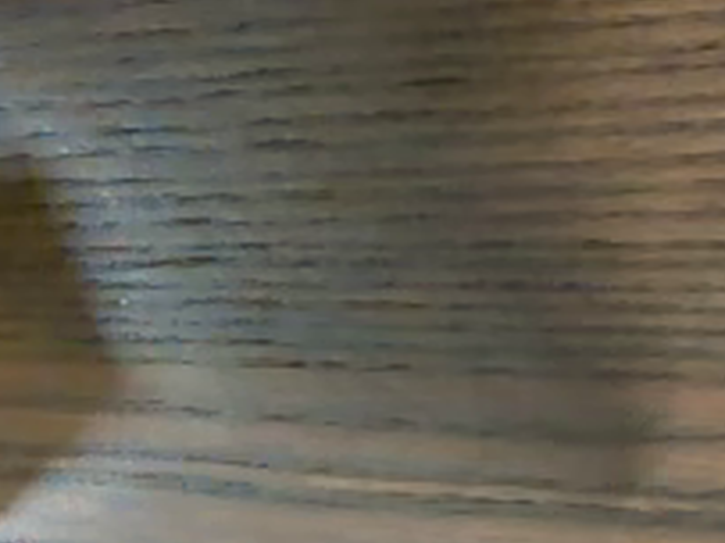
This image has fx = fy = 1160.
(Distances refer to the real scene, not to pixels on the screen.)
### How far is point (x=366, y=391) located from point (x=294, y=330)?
0.9 cm

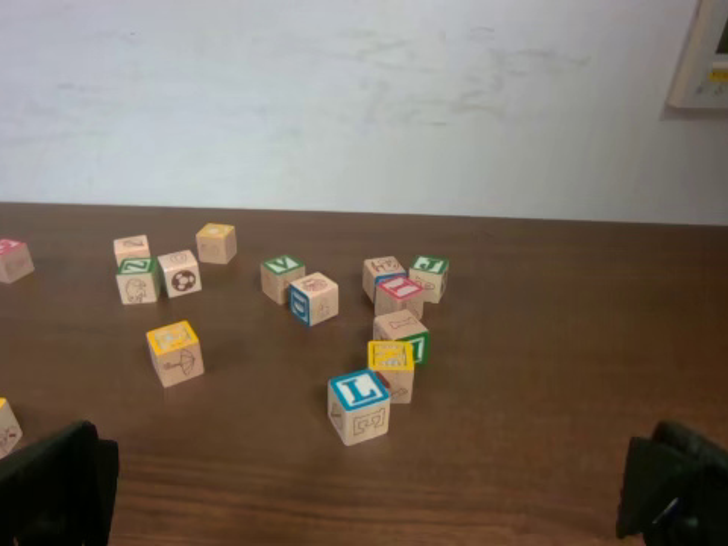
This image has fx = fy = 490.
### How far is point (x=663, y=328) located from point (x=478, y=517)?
26.8 cm

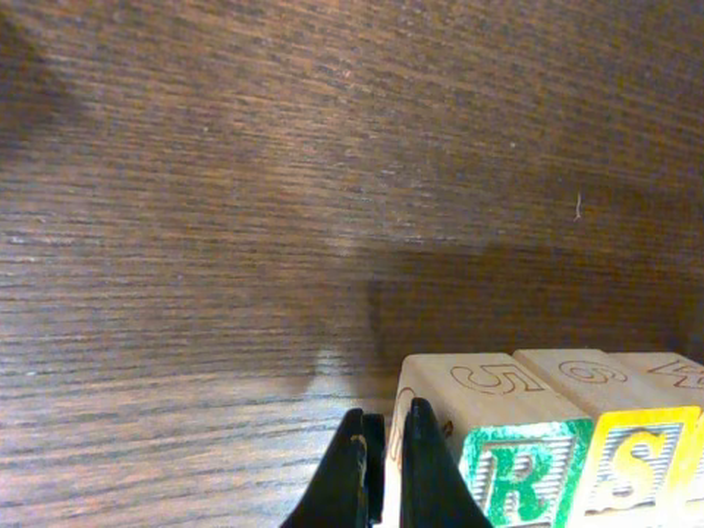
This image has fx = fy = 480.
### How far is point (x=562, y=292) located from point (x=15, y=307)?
12.1 cm

